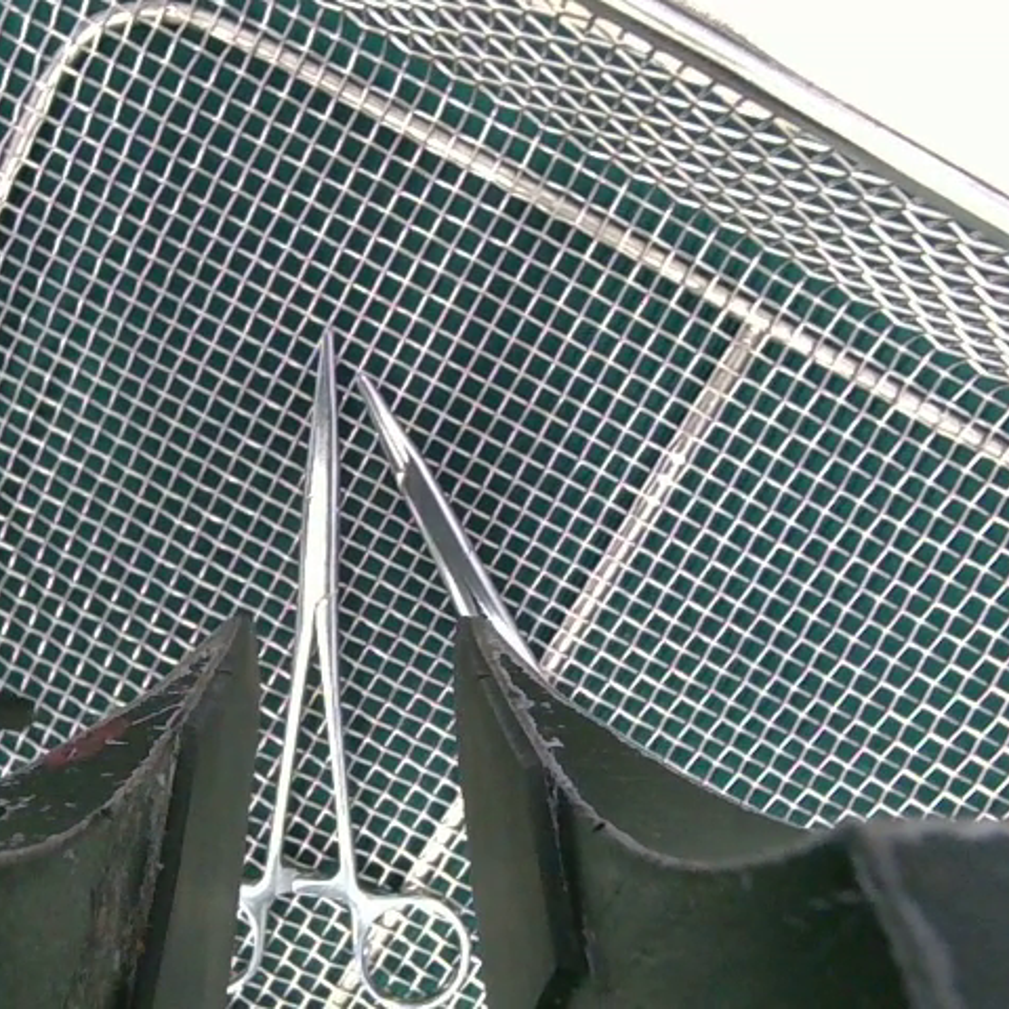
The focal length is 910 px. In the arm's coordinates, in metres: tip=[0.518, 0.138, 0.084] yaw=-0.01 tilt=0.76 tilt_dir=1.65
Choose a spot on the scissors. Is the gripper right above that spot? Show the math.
Scissors: pixel (284, 881)
Where the gripper would land: (381, 575)
Gap right in the image ≈ -0.023 m
Gap up in the image ≈ -0.075 m
Image right, in the arm's axes = (cos(yaw), sin(yaw)) = (cos(-0.01), sin(-0.01)) = (1.000, -0.010)
Image up, in the arm's axes = (-sin(yaw), cos(yaw)) = (0.010, 1.000)
Move = gap right × image right + gap up × image up = -0.023 × (1.000, -0.010) + (-0.075) × (0.010, 1.000) = (-0.024, -0.075) m
Goal = tip + move = (0.518, 0.138) + (-0.024, -0.075) = (0.494, 0.063) m
Distance to move = √((-0.024)² + (-0.075)²) = 0.079 m
Lined up (within 0.02 m)? 0.079 ≥ 0.02, so no
